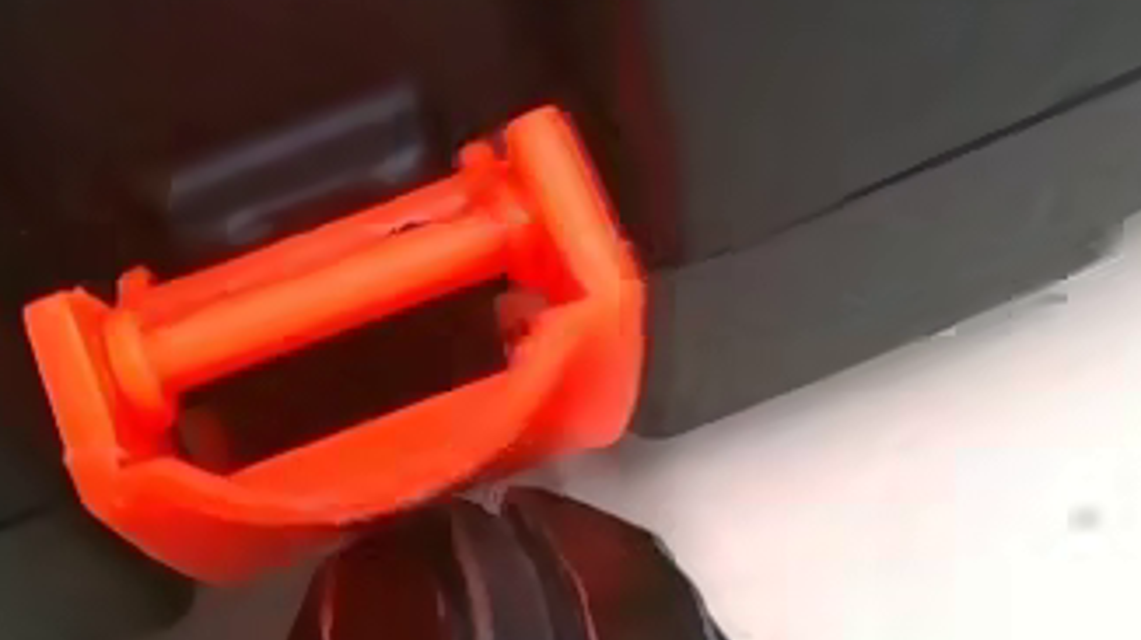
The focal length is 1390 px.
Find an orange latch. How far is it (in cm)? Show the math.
Pixel: (523, 218)
Edge pixels: (72, 466), (628, 254)
Size in the image = √((628 − 72)² + (466 − 254)²) = 595 px
Real size ≈ 2.9 cm
Depth = focal length × real size ÷ size in the image = 1390 × 2.9 ÷ 595 = 6.8 cm
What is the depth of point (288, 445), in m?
0.078
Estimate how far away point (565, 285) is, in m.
0.070
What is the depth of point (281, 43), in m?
0.072
